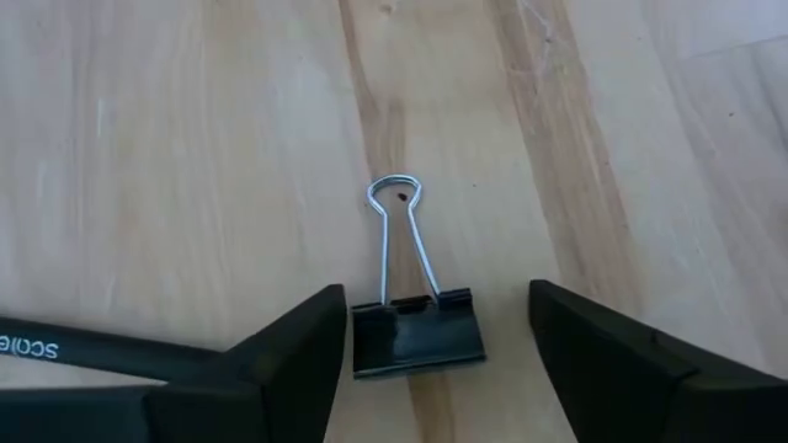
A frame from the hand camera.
Estimate the straight-line distance from the gripper tips to the binder clip at (416, 336).
0.014m
